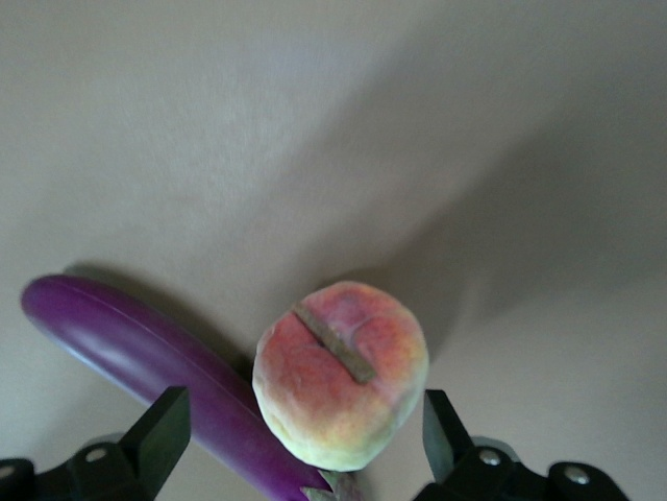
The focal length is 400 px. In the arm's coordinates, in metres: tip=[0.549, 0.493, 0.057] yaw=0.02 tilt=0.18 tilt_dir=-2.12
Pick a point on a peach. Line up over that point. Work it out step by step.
Peach: at (331, 420)
Going straight down, the gripper lands at: (309, 399)
Error right in the picture: about 0.011 m
Error up in the picture: about 0.006 m (measured in the arm's xy plane; from this camera angle, the point appears below the landing spot)
Picture right, in the arm's axes = (cos(yaw), sin(yaw)) = (cos(0.02), sin(0.02)) = (1.000, 0.020)
Picture up, in the arm's axes = (-sin(yaw), cos(yaw)) = (-0.020, 1.000)
Move = error right * picture right + error up * picture up = 0.011 * (1.000, 0.020) + 0.006 * (-0.020, 1.000) = (0.011, 0.006) m
Goal = tip + move = (0.549, 0.493) + (0.011, 0.006) = (0.560, 0.499) m
Length of the move = sqrt(0.011^2 + 0.006^2) = 0.013 m
Lined up before moving (within 0.02 m)? 0.013 < 0.02, so yes
